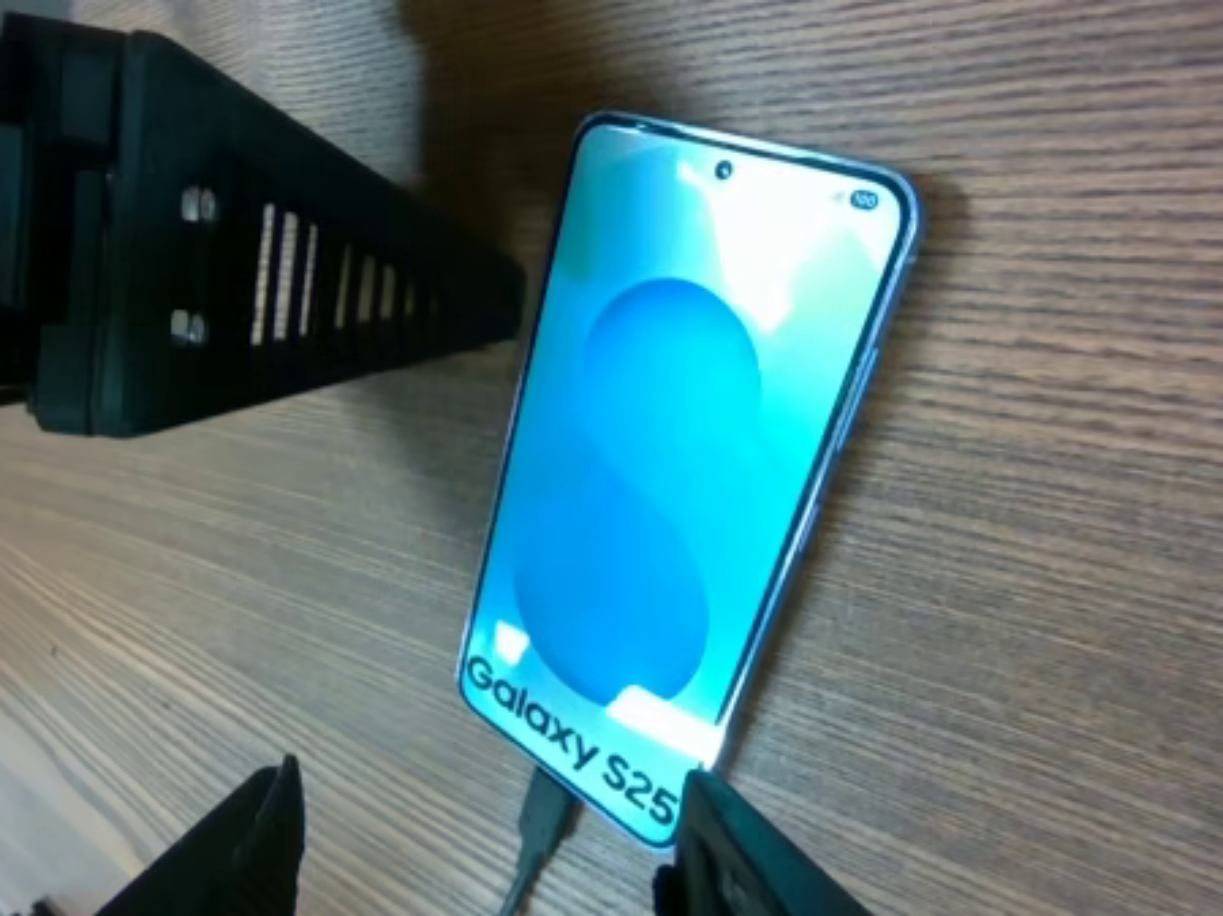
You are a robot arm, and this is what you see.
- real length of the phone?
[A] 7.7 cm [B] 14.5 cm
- B
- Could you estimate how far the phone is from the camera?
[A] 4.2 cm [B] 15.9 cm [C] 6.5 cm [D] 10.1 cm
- B
